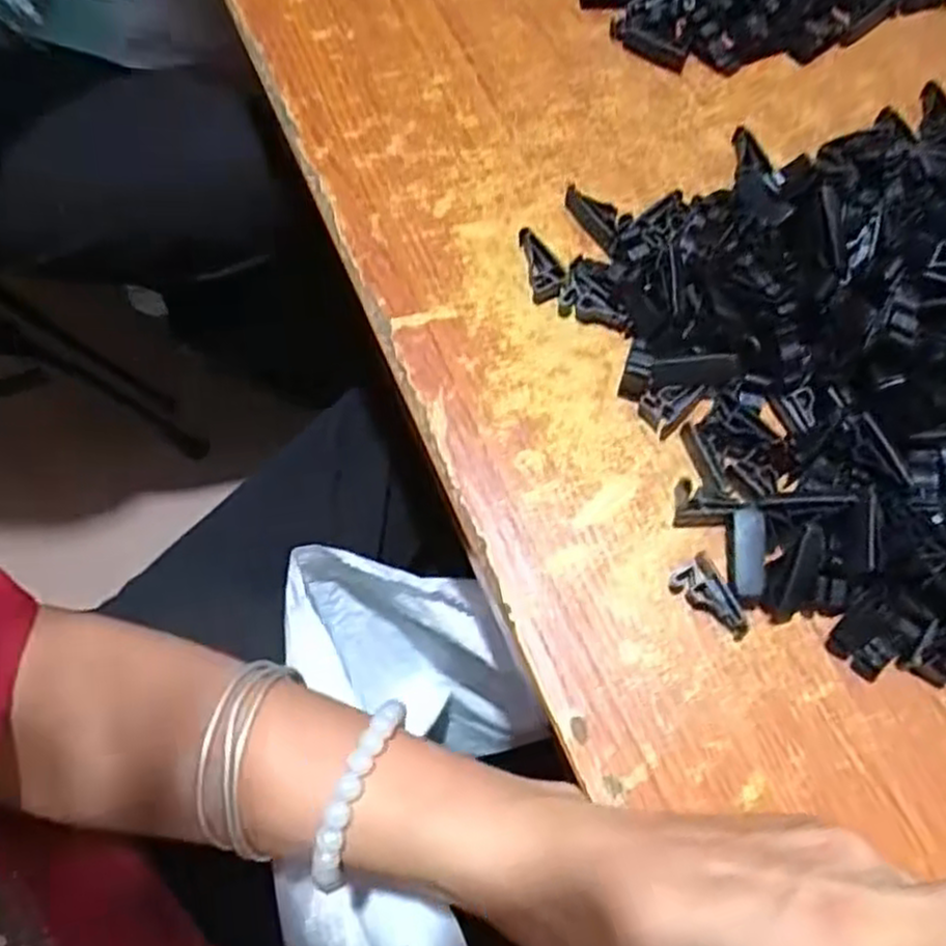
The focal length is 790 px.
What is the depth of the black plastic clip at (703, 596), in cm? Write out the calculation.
Endpoints: (684, 566), (737, 640)
Physical span ≈ 3.2 cm
Span in the image = √((737 - 684)² + (640 - 566)²) = 91 px
Distance = focal length × physical span / span in the image = 790 × 3.2 / 91 = 27.8 cm
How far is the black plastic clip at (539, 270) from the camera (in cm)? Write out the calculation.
Endpoints: (527, 227), (546, 302)
Physical span ≈ 3.1 cm
Span in the image = √((546 - 527)² + (302 - 227)²) = 77 px
Distance = focal length × physical span / span in the image = 790 × 3.1 / 77 = 31.8 cm
